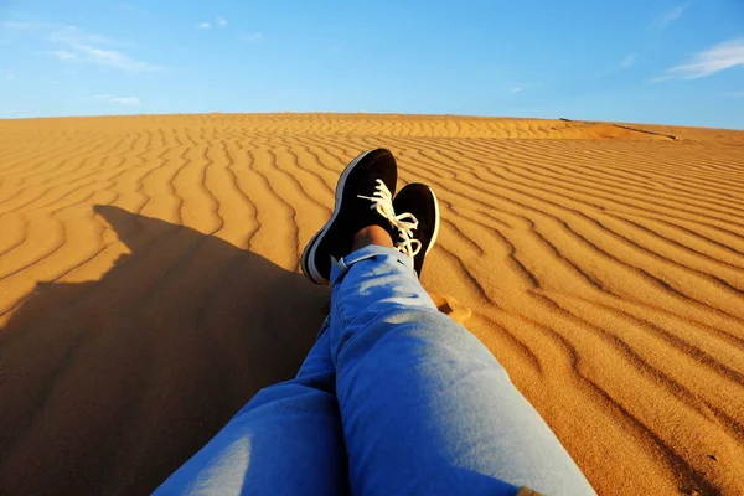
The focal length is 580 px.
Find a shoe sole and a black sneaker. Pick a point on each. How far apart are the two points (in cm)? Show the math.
Shoe sole: pixel (327, 225), depth: about 111.4 cm
Black sneaker: pixel (354, 211), depth: about 113.5 cm
Gap in the image plane: about 5.7 cm
Depth gap = 113.5 - 111.4 = 2.1 cm
Straight-line distance = sqrt(gap in the image plane^2 + depth gap^2) = sqrt(5.7^2 + 2.1^2) = 6.1 cm
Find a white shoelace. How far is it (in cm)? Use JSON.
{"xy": [396, 220], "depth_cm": 112.8}
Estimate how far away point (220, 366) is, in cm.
87.8
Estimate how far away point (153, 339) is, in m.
0.929
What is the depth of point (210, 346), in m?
0.920
